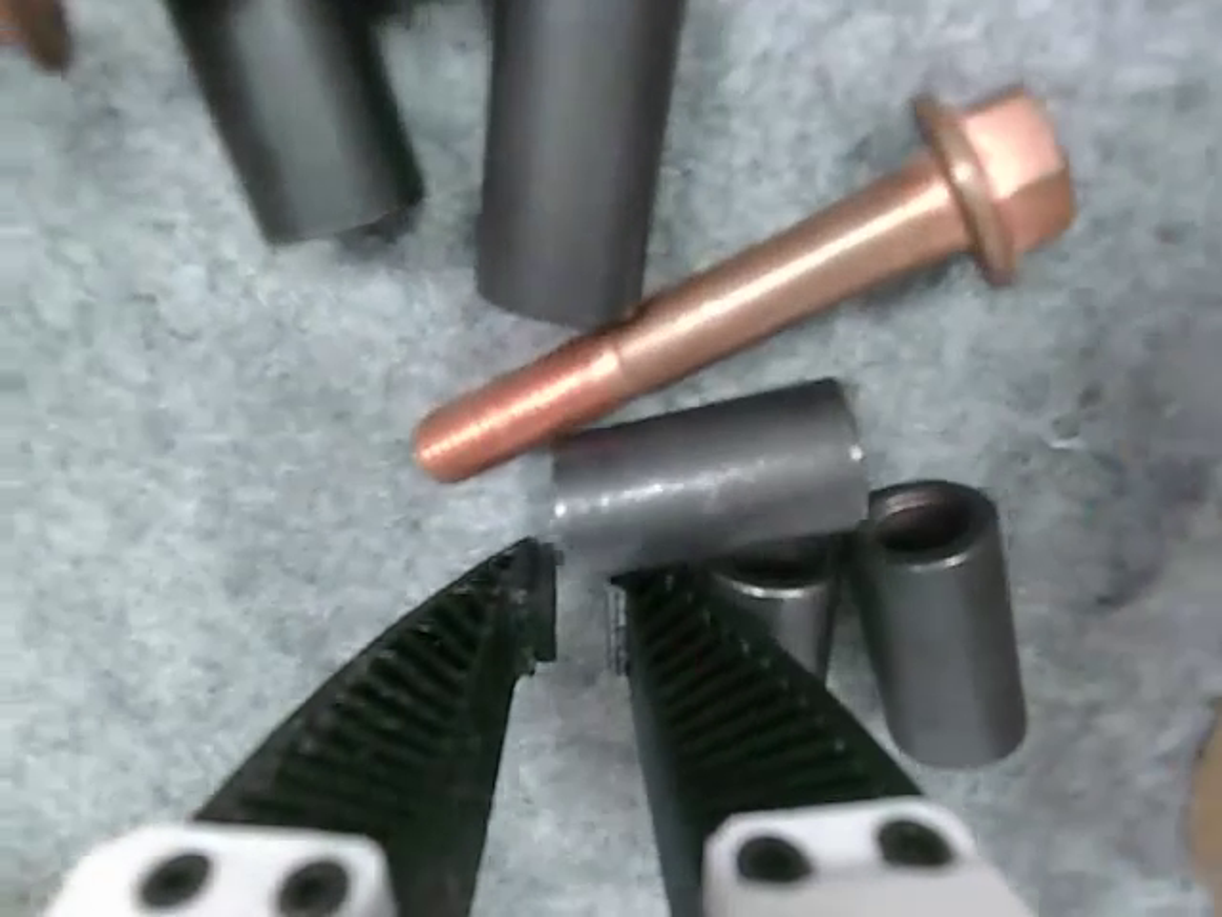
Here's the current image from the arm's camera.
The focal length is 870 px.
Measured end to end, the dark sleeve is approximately 3.5cm.
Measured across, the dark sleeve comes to 1.7cm.
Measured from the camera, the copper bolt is 9.0cm away.
